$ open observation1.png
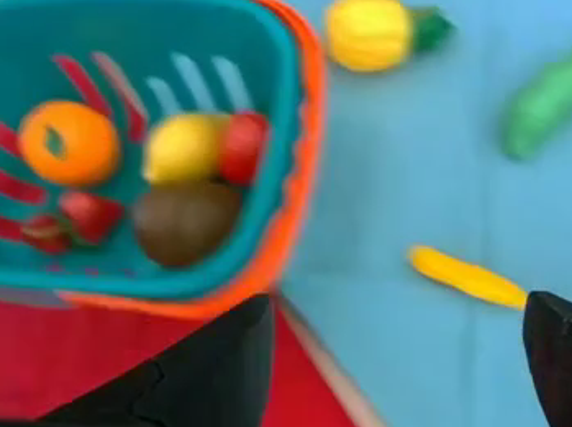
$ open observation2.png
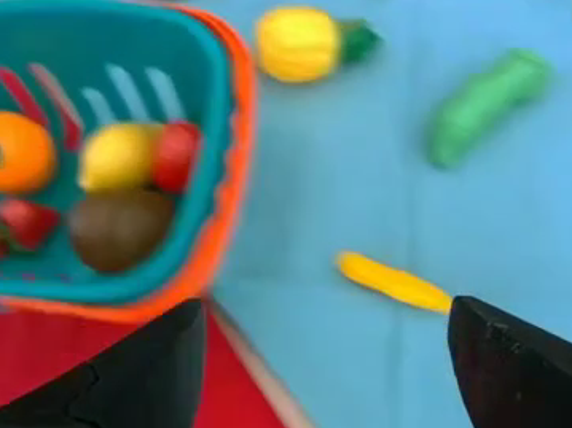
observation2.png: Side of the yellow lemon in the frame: left.
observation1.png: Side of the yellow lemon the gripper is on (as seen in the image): right
